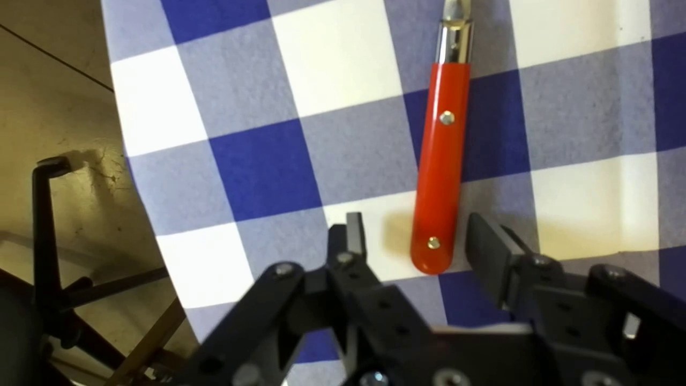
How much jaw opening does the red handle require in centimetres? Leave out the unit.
1.7
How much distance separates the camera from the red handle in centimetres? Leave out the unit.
15.6
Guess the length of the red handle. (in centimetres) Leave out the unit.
8.8
